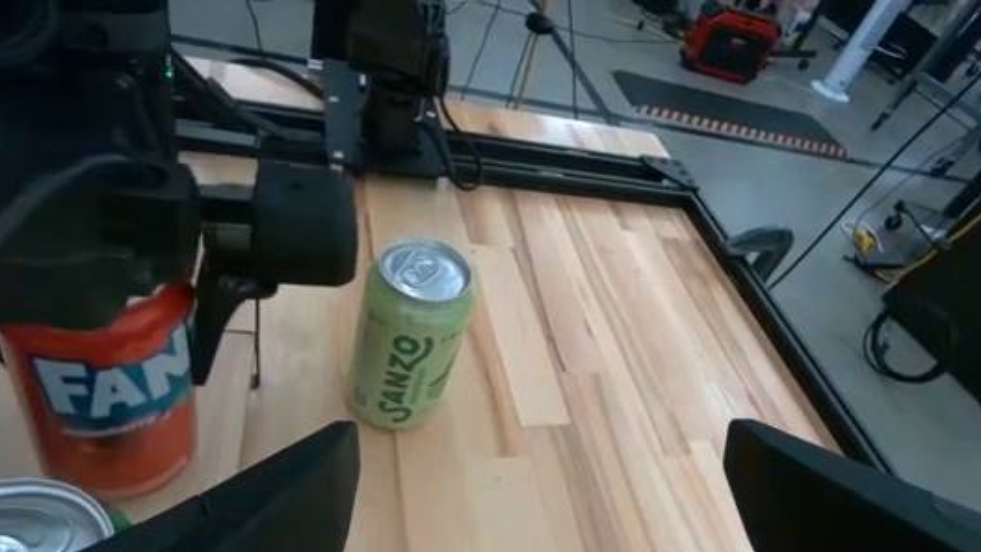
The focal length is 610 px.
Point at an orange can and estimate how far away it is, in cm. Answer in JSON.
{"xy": [99, 400], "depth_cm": 22.4}
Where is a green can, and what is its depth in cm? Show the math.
Location: (409, 335)
Endpoints: (359, 326), (462, 343)
Span in the image = √((462 − 359)² + (343 − 326)²) = 104 px
Real span ≈ 6.2 cm
Distance from the camera = focal length × real span / span in the image = 610 × 6.2 / 104 = 36.4 cm
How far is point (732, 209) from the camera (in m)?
2.701
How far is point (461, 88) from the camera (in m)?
2.673
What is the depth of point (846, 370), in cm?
208.7
